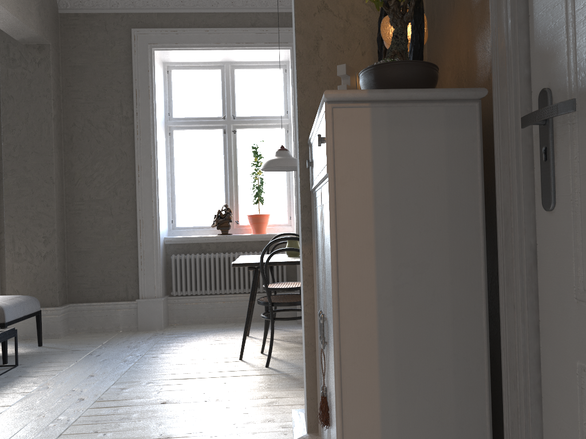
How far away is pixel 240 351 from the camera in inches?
149

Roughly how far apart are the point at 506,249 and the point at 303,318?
2.80ft

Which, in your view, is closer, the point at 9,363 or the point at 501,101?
the point at 501,101

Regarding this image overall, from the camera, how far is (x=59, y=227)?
4.84 meters

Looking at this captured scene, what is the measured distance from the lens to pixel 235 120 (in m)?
5.44

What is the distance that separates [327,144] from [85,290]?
4573 mm

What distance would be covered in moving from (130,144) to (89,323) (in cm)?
180

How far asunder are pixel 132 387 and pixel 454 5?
2.87m

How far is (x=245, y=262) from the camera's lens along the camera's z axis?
12.3 ft

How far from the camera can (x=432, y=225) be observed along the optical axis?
3.63 ft

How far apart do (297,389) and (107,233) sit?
2866 millimetres

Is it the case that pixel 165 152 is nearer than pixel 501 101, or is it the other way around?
pixel 501 101

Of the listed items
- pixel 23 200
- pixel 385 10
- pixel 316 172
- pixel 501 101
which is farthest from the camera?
pixel 23 200

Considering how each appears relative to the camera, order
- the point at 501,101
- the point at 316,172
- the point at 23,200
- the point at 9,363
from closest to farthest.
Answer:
the point at 501,101
the point at 316,172
the point at 9,363
the point at 23,200

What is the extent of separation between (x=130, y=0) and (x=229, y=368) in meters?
3.70

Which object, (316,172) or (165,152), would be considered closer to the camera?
(316,172)

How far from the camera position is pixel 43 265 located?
4752mm

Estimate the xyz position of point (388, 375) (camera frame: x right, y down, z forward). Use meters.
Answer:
(0.16, 0.34, 1.10)

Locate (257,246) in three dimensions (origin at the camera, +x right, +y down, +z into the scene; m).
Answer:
(-0.60, 0.28, 5.30)

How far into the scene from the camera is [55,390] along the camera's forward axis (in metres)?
3.20

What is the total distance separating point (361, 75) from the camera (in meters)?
1.22

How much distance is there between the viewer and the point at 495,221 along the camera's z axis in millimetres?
1246

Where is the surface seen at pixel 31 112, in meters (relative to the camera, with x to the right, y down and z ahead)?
(-2.66, -1.00, 4.75)
